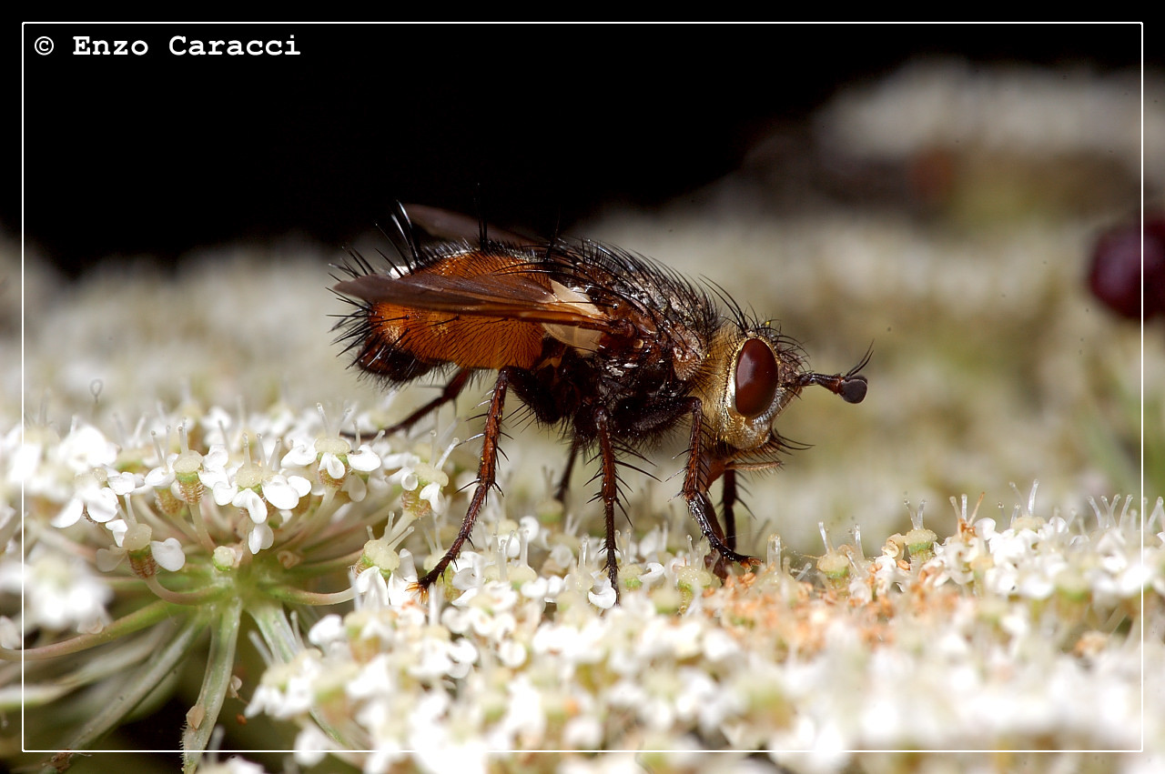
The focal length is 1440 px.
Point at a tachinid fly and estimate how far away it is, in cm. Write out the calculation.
Position in the image: (582, 358)
Opposite edges: (344, 270), (856, 400)
Size in the image = √((856 - 344)² + (400 - 270)²) = 528 px
True size ≈ 1.3 cm
Distance = focal length · true size / size in the image = 1440 · 1.3 / 528 = 3.5 cm
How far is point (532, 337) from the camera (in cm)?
3.4
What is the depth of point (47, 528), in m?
0.032
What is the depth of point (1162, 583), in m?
0.029
